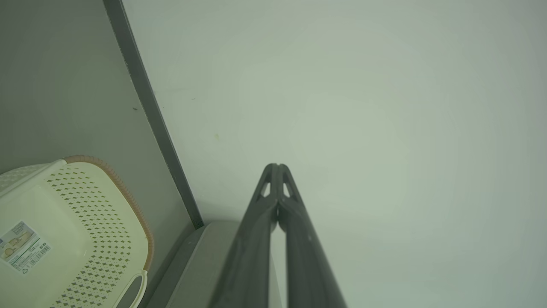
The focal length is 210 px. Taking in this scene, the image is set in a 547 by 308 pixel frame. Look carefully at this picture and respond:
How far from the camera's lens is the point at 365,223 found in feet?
2.241

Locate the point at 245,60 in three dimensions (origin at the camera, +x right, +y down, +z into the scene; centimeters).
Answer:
(-7.2, -26.4, 53.0)

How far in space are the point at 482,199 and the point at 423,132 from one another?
28.9 centimetres

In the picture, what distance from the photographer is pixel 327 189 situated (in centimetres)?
68.4

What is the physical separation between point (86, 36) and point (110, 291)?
57.5 centimetres

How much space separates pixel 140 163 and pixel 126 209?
26.9 centimetres

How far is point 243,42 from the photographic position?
20.12 inches

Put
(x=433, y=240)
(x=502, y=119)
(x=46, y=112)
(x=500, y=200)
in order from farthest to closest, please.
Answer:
(x=433, y=240)
(x=500, y=200)
(x=502, y=119)
(x=46, y=112)

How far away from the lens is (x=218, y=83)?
1.847 ft

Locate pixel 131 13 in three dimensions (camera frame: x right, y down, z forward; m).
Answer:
(-0.358, -0.378, 0.498)

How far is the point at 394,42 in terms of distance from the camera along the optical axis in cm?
47.1

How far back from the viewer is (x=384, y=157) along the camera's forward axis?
0.605m

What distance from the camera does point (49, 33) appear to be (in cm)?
38.2

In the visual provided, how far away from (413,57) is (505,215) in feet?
1.905

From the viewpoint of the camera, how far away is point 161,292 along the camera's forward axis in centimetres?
63.3

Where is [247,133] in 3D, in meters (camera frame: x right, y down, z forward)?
(-0.080, -0.092, 0.624)

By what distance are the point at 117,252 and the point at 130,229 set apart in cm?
7.8

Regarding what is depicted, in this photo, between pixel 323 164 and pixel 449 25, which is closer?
pixel 449 25

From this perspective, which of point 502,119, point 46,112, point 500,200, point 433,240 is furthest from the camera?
point 433,240

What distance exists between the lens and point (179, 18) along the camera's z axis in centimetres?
49.6

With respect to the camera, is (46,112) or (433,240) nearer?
(46,112)

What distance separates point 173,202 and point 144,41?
523mm
